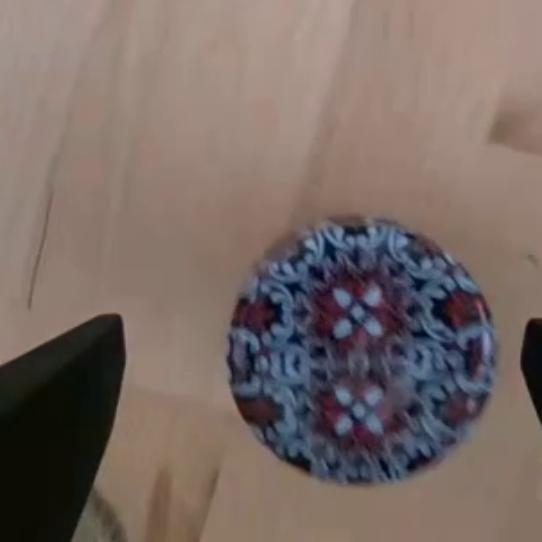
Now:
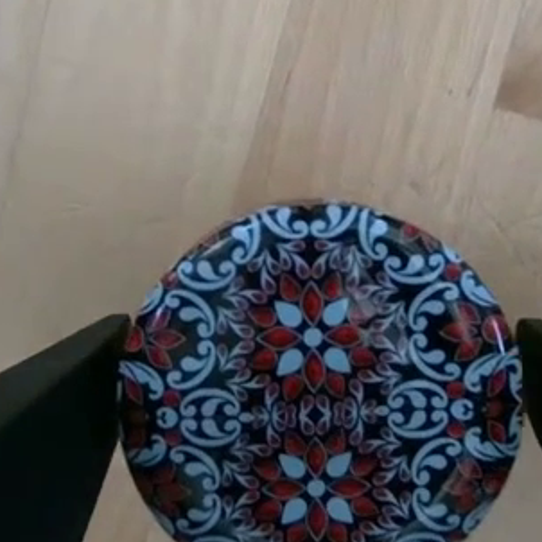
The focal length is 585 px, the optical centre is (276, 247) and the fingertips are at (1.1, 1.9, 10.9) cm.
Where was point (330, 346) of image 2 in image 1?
[369, 318]
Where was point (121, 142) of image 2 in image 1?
[209, 164]
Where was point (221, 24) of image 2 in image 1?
[284, 79]
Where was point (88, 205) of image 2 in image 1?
[184, 209]
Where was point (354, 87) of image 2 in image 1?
[382, 126]
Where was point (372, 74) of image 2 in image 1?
[395, 117]
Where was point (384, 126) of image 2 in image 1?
[404, 154]
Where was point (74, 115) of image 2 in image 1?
[175, 145]
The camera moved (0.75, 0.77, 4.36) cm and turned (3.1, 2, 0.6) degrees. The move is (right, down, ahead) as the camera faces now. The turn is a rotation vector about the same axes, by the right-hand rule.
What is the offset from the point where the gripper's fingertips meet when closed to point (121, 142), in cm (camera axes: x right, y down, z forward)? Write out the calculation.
Match in image 1: (209, 164)
Lens distortion: small
Corrected for the turn = (209, 164) rotated by (-3.1, -2, -0.6) degrees = (188, 197)
Parallax in x = 188 − 121 = 67 px
Pixels from centre = 188 − 276 = -88 px
Depth = (focal length × move right − pixels from centre × move ahead) ÷ parallax = (585 × 0.75 − (-88) × 4.36) ÷ 67 = (438.75 − (-383.68)) ÷ 67 = 822.43 ÷ 67 = 12.3 cm
Right of the camera = (x − centre x) × depth ÷ focal length = (121 − 276) × 12.3 ÷ 585 = -3.3 cm
Down from the camera = (y − centre y) × depth ÷ focal length = (142 − 247) × 12.3 ÷ 585 = -2.2 cm
Offset = (right, down, depth) − fingertips = (-3.3, -2.2, 12.3) − (1.1, 1.9, 10.9) = (-4.4, -4.1, 1.4) cm
Between the fingers? no
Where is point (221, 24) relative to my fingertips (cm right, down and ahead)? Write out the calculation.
Match in image 1: (284, 79)
Lens distortion: small
Corrected for the turn = (284, 79) rotated by (-3.1, -2, -0.6) degrees = (262, 113)
Parallax in y = 113 − 24 = 89 px
Pixels from centre = 113 − 247 = -134 px
Depth = (focal length × move down − pixels from centre × move ahead) ÷ parallax = (585 × 0.77 − (-134) × 4.36) ÷ 89 = (450.45 − (-584.24)) ÷ 89 = 1034.69 ÷ 89 = 11.6 cm
Right of the camera = (x − centre x) × depth ÷ focal length = (221 − 276) × 11.6 ÷ 585 = -1.1 cm
Down from the camera = (y − centre y) × depth ÷ focal length = (24 − 247) × 11.6 ÷ 585 = -4.4 cm
Offset = (right, down, depth) − fingertips = (-1.1, -4.4, 11.6) − (1.1, 1.9, 10.9) = (-2.2, -6.3, 0.7) cm
Between the fingers? no
